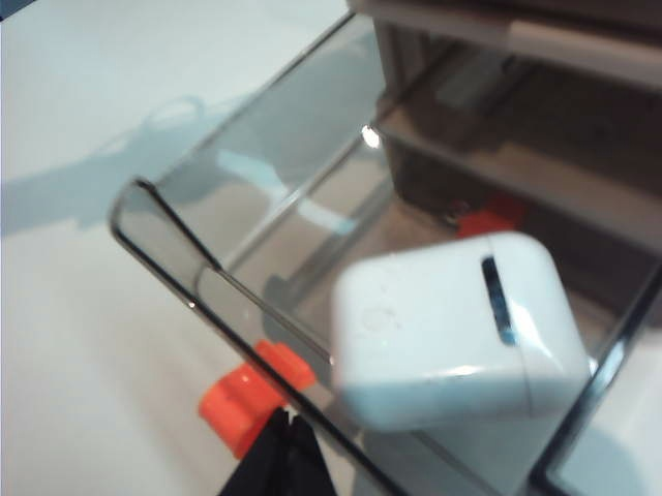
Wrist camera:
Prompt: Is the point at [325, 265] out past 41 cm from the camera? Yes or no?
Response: no

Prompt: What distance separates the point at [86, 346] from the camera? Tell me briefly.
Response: From the viewpoint of this photo, the point at [86, 346] is 23.2 cm away.

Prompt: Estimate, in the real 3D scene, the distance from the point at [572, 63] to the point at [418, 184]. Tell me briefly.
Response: Measured point to point, the point at [572, 63] and the point at [418, 184] are 9.5 cm apart.

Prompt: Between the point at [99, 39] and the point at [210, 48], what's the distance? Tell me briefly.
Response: The distance separating the point at [99, 39] and the point at [210, 48] is roughly 16.6 cm.

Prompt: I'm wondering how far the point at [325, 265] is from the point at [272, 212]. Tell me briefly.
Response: Measured point to point, the point at [272, 212] and the point at [325, 265] are 5.1 cm apart.

